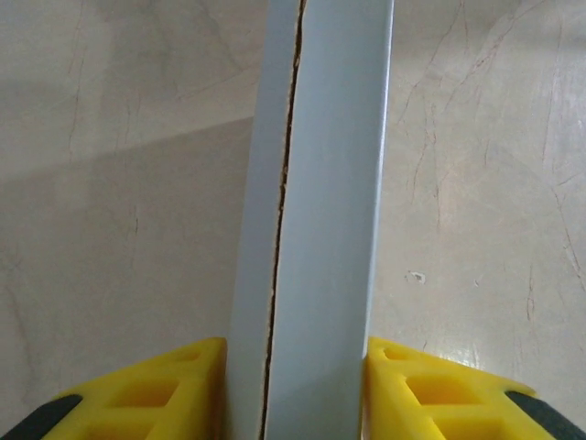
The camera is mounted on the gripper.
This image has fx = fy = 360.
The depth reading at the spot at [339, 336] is 7.6 cm.
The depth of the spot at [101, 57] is 21.5 cm.
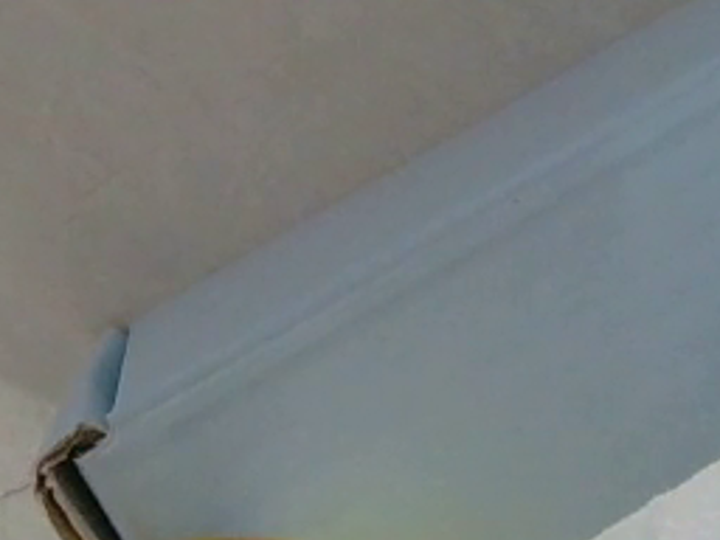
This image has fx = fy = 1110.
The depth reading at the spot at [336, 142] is 22.9 cm.
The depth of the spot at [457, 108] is 23.3 cm.
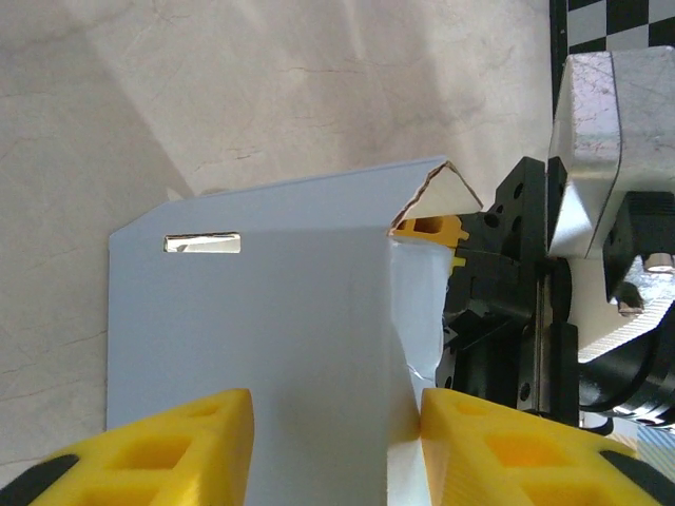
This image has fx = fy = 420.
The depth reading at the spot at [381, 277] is 9.1 cm.
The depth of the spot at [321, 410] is 9.7 cm.
